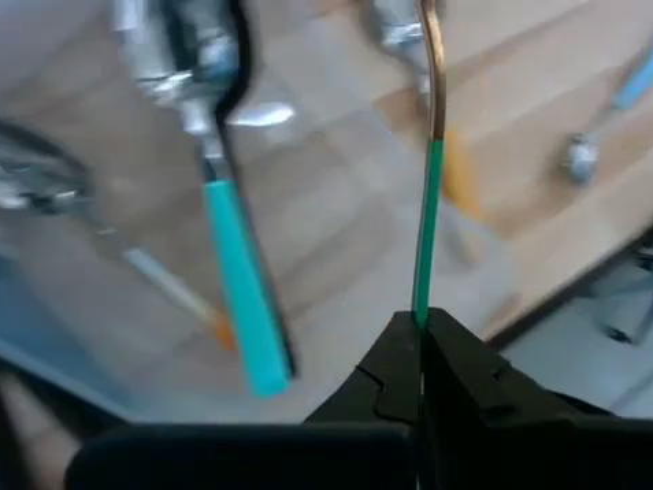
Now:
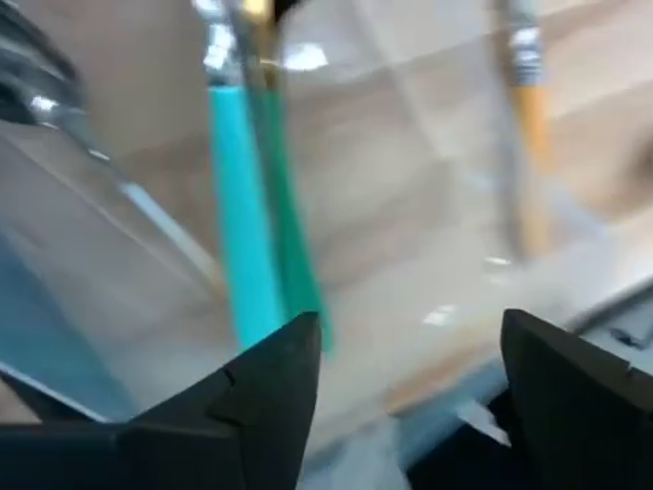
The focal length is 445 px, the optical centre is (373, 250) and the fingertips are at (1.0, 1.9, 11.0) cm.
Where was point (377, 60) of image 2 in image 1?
[308, 124]
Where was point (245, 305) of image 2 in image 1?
[250, 344]
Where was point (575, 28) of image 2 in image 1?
[483, 67]
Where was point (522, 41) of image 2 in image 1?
[428, 89]
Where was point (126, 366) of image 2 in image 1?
[146, 397]
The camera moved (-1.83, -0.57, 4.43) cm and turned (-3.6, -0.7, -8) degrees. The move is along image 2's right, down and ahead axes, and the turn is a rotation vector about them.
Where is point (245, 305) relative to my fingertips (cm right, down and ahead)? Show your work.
Same point in image 1: (250, 344)
Lens distortion: small
With the camera's turn undone = (250, 344) rotated by (3.6, 0.7, 8) degrees = (247, 298)
Parallax in y = 298 - 305 = -7 px, too small to triangulate
Depth by eye: about 16.9 cm
Right of the camera = (x - centre x) * depth / focal length = (245 - 373) * 16.9 / 445 = -4.9 cm
Down from the camera = (y - centre y) * depth / focal length = (305 - 250) * 16.9 / 445 = 2.1 cm
From the fingertips = (right, down, depth) - fingertips = (-4.9, 2.1, 16.9) - (1.0, 1.9, 11.0) = (-5.9, 0.2, 5.9) cm
Between the fingers? no
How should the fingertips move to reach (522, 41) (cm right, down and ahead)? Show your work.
Same point in image 1: (428, 89)
Lens distortion: small
With the camera's turn undone = (428, 89) rotated by (3.6, 0.7, 8) degrees = (459, 66)
Parallax in x = 459 - 522 = -63 px
Pixels from centre = 459 - 373 = 86 px
Depth = (focal length * move right - pixels from centre * move ahead) / parallax = (445 * (-1.83) - 86 * 4.43) / (-63) = (-814.35 - 380.98) / (-63) = -1195.33 / (-63) = 19.0 cm
Right of the camera = (x - centre x) * depth / focal length = (522 - 373) * 19.0 / 445 = 6.4 cm
Down from the camera = (y - centre y) * depth / focal length = (41 - 250) * 19.0 / 445 = -8.9 cm
From the fingertips = (right, down, depth) - fingertips = (6.4, -8.9, 19.0) - (1.0, 1.9, 11.0) = (5.4, -10.8, 8.0) cm
Between the fingers? no
